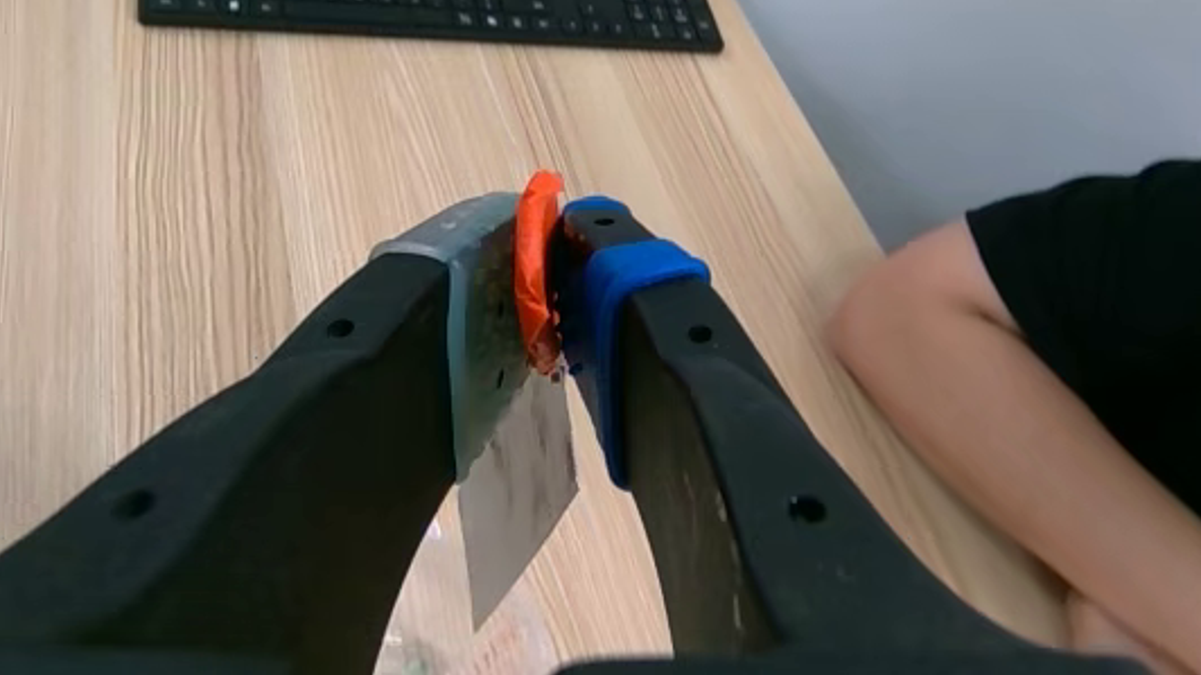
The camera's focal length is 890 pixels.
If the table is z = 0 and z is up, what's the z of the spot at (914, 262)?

8 cm

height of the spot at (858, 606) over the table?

37 cm

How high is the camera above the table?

42 cm

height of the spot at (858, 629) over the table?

37 cm

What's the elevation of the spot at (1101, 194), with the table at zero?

15 cm

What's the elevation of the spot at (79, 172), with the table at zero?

0 cm

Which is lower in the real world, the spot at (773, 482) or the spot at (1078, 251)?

the spot at (1078, 251)

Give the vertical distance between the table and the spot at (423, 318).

34 cm

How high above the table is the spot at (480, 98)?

0 cm

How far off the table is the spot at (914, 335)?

6 cm

